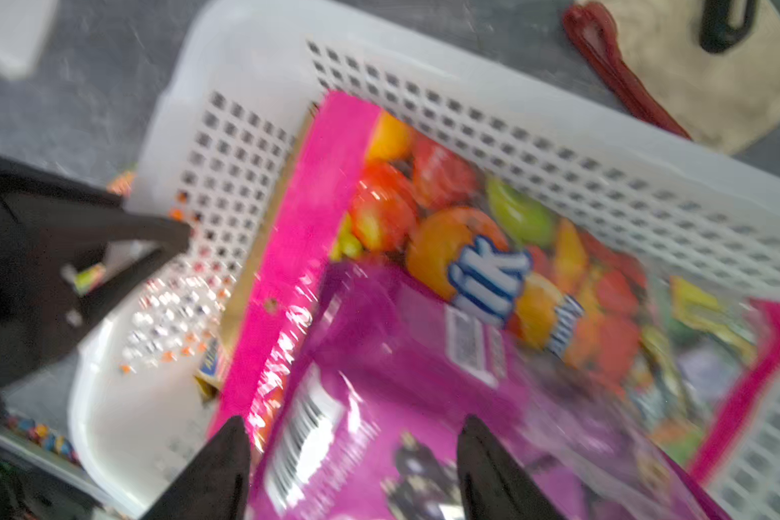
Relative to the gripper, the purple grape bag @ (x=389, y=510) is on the right.
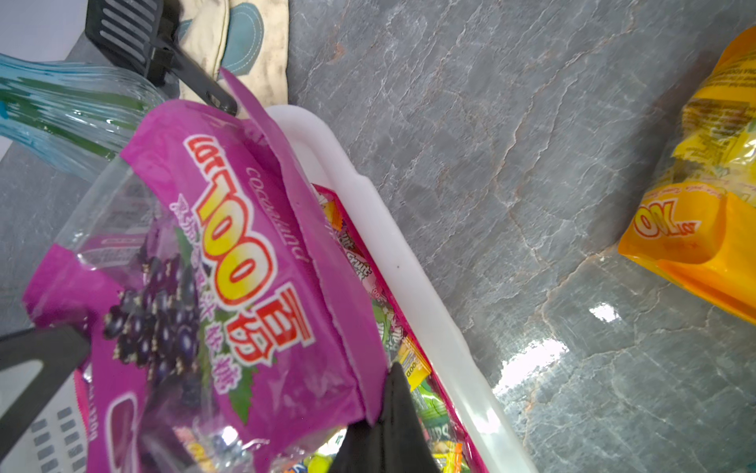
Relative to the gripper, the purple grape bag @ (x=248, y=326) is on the left.
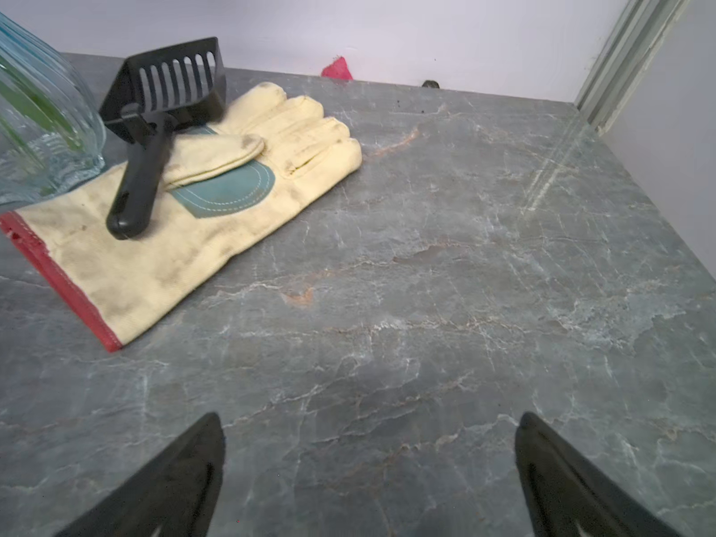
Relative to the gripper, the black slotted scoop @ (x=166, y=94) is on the left.
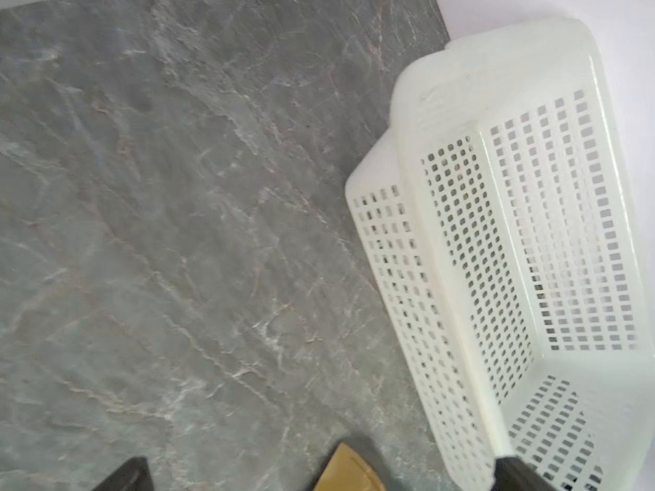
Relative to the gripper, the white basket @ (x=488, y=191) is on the right.
